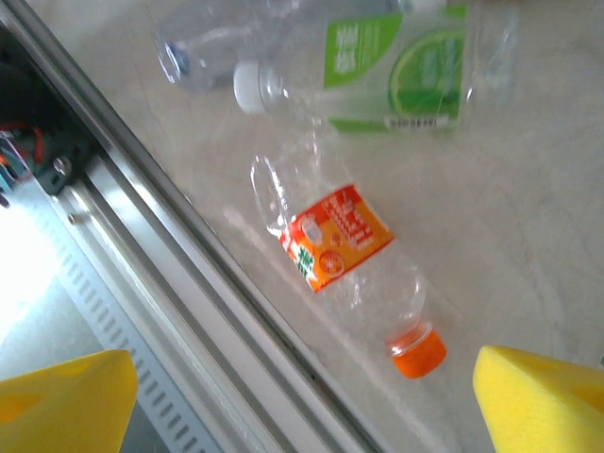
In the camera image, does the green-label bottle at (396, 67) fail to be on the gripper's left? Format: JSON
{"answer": "yes"}
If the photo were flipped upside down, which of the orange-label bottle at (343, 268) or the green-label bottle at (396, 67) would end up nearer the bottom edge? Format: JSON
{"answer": "the green-label bottle"}
